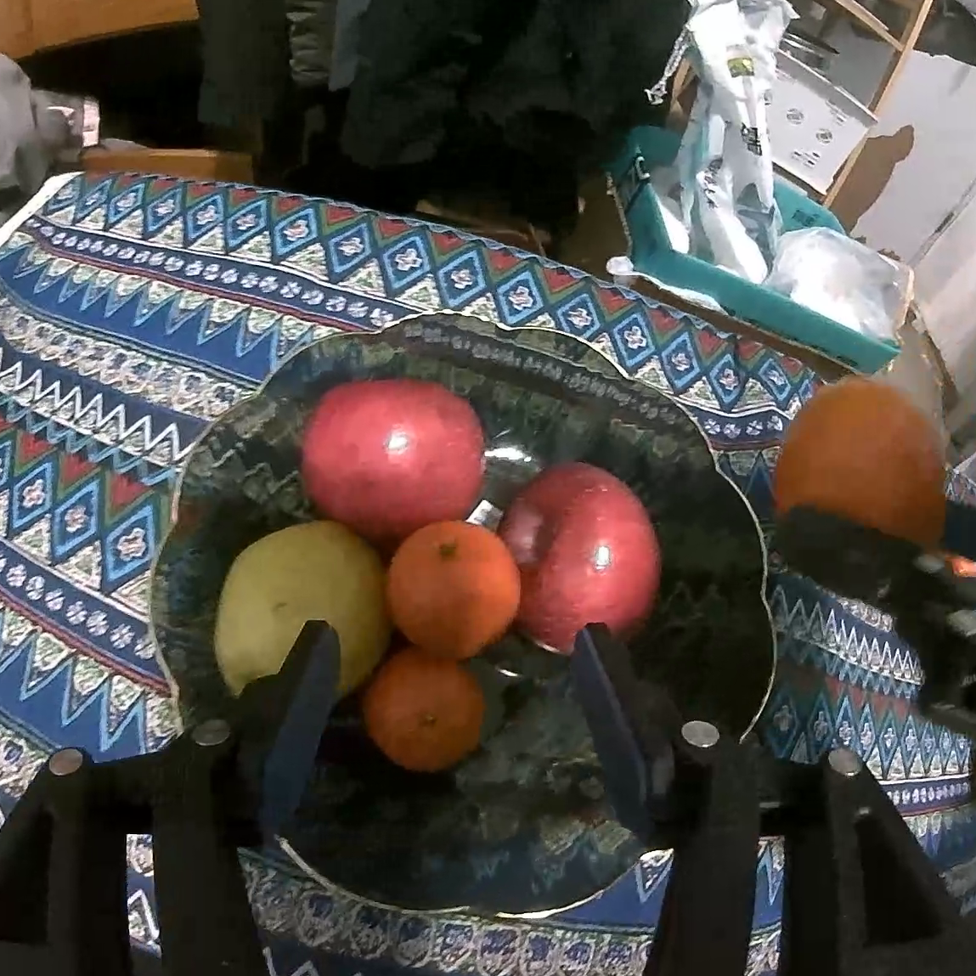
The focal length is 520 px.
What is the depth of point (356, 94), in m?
0.359
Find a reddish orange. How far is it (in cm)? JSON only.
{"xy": [864, 458], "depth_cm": 10.2}
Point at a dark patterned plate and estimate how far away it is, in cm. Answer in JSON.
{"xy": [515, 830], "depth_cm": 18.3}
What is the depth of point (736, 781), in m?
0.061
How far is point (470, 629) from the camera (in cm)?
17.0
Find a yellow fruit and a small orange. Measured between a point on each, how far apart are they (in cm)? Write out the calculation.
Yellow fruit: at (317, 569), depth ≈ 16.2 cm
Small orange: at (454, 584), depth ≈ 17.0 cm
Difference across the image ≈ 4.4 cm
Depth difference = 17.0 − 16.2 = 0.8 cm
Distance = √(difference across the image² + depth difference²) = √(4.4² + 0.8²) = 4.5 cm
